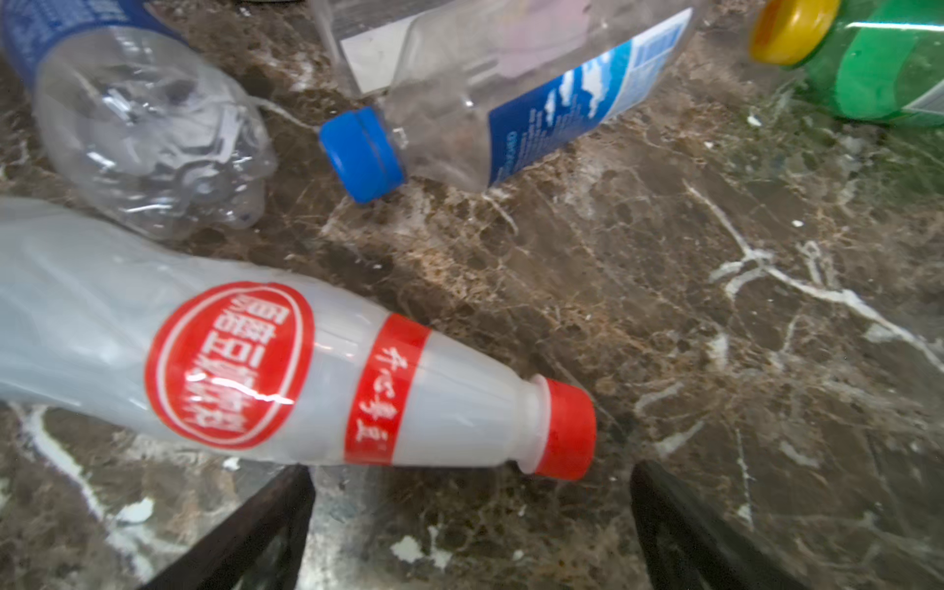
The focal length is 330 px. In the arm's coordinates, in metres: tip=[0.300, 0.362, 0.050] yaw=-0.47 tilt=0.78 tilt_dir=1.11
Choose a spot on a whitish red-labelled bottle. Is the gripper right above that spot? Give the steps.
Whitish red-labelled bottle: at (256, 368)
Going straight down, the gripper lands at: (468, 475)
Error right in the picture ≈ -0.052 m
Error up in the picture ≈ 0.027 m
Picture right, in the arm's axes = (cos(yaw), sin(yaw)) = (cos(-0.47), sin(-0.47)) = (0.892, -0.453)
Picture up, in the arm's axes = (-sin(yaw), cos(yaw)) = (0.453, 0.892)
Move = error right * picture right + error up * picture up = -0.052 * (0.892, -0.453) + 0.027 * (0.453, 0.892) = (-0.034, 0.048) m
New position = tip + move = (0.300, 0.362) + (-0.034, 0.048) = (0.266, 0.410) m
Length of the move = sqrt((-0.034)^2 + 0.048^2) = 0.059 m
Lined up (within 0.02 m)? 0.059 >= 0.02, so no
